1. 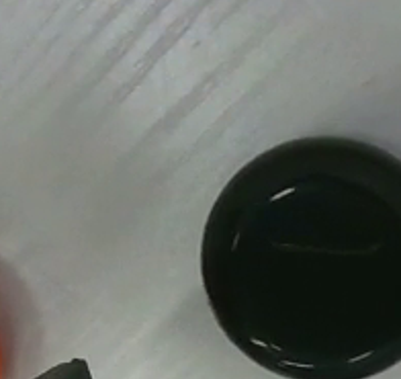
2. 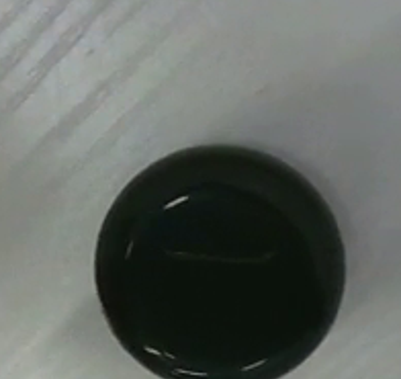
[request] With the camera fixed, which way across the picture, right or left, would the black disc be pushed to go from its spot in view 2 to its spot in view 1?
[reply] Right.
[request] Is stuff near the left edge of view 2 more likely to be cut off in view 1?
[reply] No.
